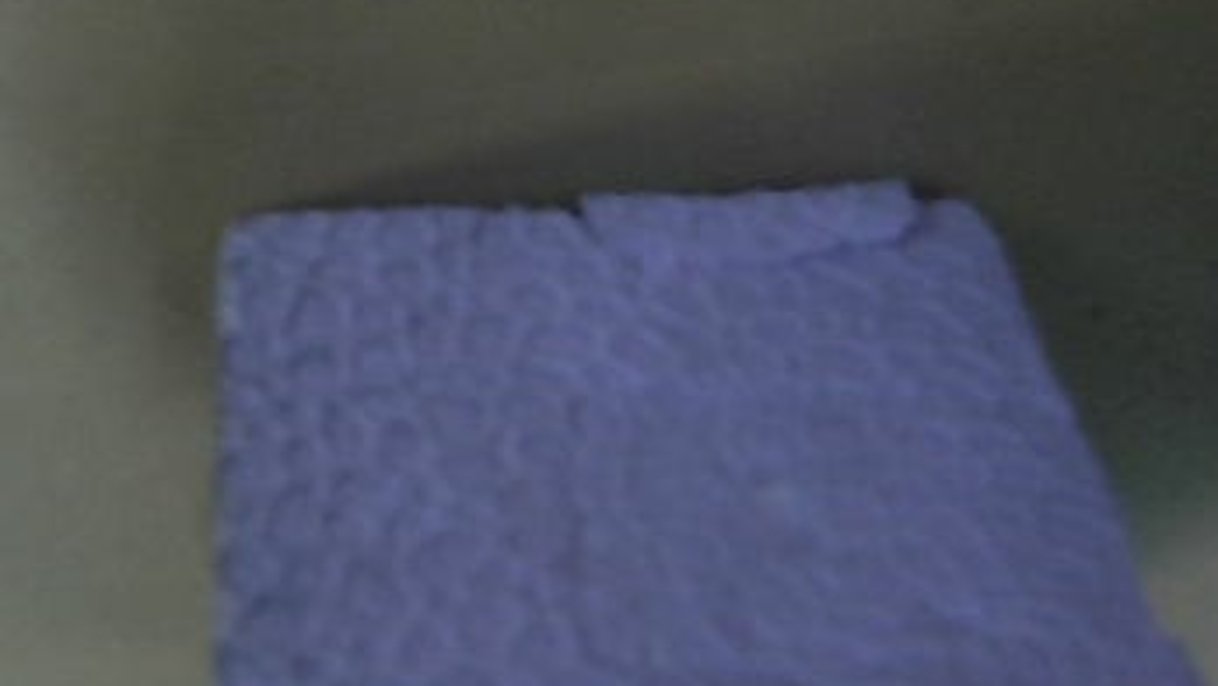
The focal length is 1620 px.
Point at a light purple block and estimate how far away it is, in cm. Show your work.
Pixel: (701, 582)
Edges: (218, 624), (1160, 624)
Span in pixels = 1160 − 218 = 942 px
Real span ≈ 5.6 cm
Distance from the camera = focal length × real span ÷ span in pixels = 1620 × 5.6 ÷ 942 = 9.6 cm
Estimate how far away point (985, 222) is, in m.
0.122
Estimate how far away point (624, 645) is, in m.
0.095
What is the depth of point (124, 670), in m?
0.166
